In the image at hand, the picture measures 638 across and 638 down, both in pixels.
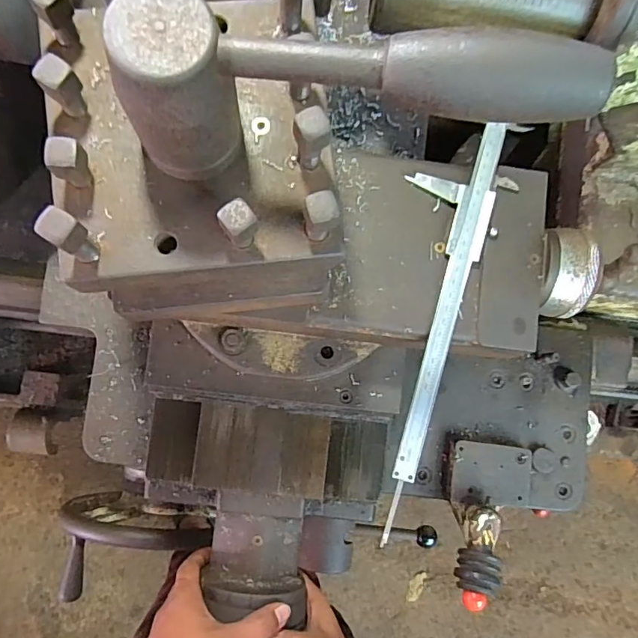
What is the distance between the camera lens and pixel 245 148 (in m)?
0.262

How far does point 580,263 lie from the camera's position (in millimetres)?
373

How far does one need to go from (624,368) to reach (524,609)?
1.140 meters

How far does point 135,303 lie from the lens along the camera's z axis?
321 millimetres

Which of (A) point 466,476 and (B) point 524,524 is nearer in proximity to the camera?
(A) point 466,476

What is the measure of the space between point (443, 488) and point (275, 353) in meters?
0.211

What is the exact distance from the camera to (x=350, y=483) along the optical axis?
0.459 m

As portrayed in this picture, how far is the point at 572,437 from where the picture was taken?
1.588 feet

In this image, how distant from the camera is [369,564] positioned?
1.327 m

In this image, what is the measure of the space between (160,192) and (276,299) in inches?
4.25

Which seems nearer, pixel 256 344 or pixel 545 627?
pixel 256 344

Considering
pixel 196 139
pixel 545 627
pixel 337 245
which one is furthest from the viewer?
pixel 545 627

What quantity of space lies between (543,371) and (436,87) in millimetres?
378

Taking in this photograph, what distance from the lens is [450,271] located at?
37.5 centimetres

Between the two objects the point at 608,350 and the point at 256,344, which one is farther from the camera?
the point at 608,350

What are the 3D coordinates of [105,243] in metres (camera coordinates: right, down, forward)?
(-0.103, -0.035, 0.246)

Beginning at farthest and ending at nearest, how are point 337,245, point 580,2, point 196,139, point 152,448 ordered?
point 152,448, point 580,2, point 337,245, point 196,139

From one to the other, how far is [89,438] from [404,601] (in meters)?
1.173

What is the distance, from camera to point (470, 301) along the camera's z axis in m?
0.376

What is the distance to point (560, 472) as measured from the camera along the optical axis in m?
0.478

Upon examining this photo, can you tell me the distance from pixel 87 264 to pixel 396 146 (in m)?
0.317

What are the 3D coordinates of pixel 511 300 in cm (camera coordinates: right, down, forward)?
(14.2, -1.1, 37.7)

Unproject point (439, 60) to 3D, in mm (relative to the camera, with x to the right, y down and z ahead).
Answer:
(41, -88, 184)
